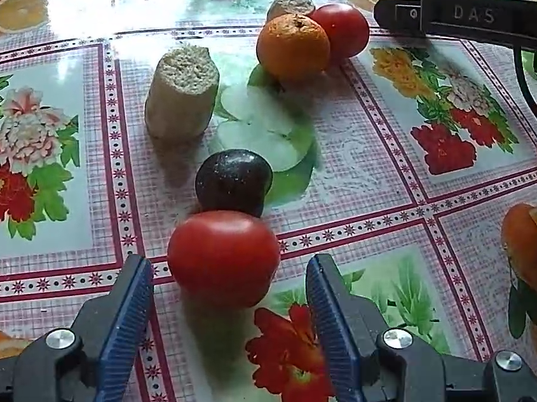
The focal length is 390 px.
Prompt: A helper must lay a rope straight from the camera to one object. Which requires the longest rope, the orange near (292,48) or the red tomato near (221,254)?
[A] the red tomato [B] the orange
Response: [B] the orange

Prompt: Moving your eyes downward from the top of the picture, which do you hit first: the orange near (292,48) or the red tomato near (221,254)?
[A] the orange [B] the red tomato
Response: [A] the orange

